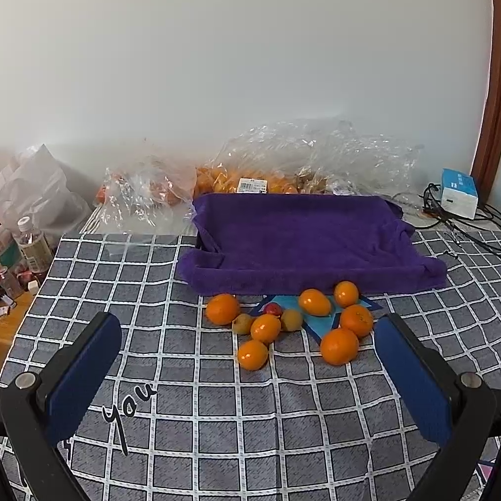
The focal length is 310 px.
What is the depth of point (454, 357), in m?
0.288
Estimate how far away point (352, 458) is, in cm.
20.9
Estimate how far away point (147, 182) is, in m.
0.529
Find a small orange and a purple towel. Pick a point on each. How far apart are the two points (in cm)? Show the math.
Small orange: pixel (251, 355), depth ≈ 29.5 cm
Purple towel: pixel (268, 243), depth ≈ 47.7 cm
Gap across the image ≈ 11.1 cm
Depth gap = 47.7 - 29.5 = 18.2 cm
Total distance = √(gap across the image² + depth gap²) = √(11.1² + 18.2²) = 21.3 cm
